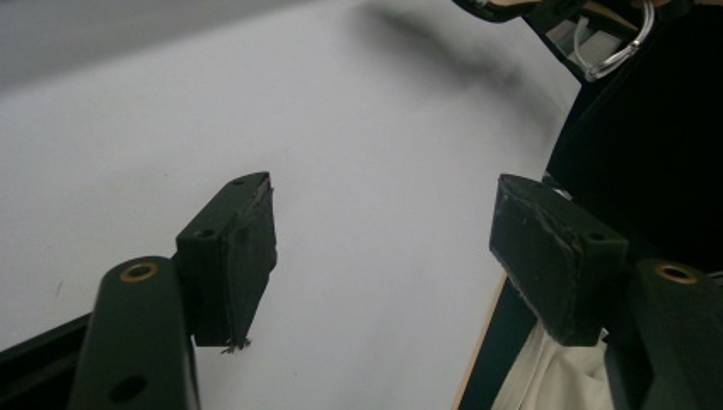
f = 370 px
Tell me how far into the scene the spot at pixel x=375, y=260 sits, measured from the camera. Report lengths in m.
Roughly 0.203 m from the viewpoint.

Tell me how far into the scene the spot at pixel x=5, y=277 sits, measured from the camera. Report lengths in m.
Roughly 0.121 m from the viewpoint.

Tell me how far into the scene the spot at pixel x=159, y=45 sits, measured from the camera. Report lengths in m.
Roughly 0.190 m from the viewpoint.

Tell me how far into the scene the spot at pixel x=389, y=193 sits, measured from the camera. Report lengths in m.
Roughly 0.231 m from the viewpoint.

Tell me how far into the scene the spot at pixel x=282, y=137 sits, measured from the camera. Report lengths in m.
Roughly 0.206 m from the viewpoint.

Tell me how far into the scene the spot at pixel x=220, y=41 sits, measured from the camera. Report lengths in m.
Roughly 0.212 m from the viewpoint.

